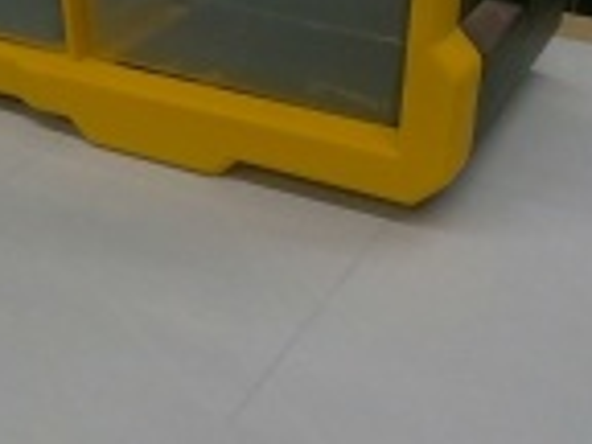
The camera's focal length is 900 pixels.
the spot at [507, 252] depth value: 26.7 centimeters.
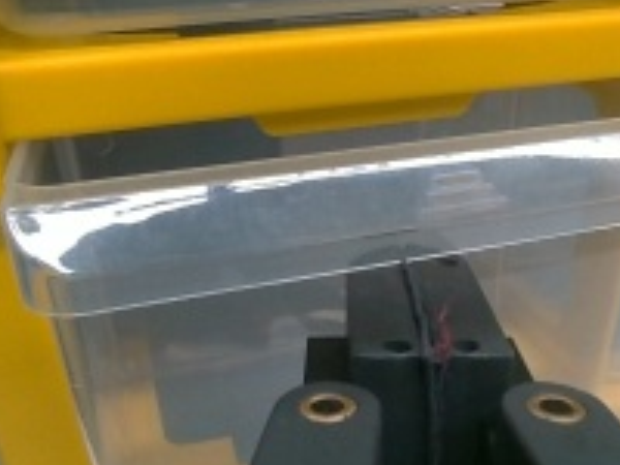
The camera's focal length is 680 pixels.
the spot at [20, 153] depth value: 10.0 centimeters.
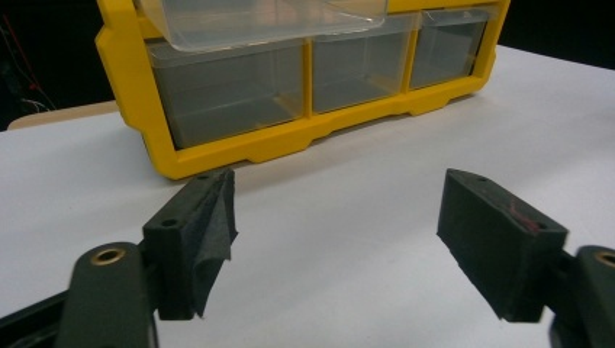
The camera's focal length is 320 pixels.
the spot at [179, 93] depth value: 22.5 centimeters.
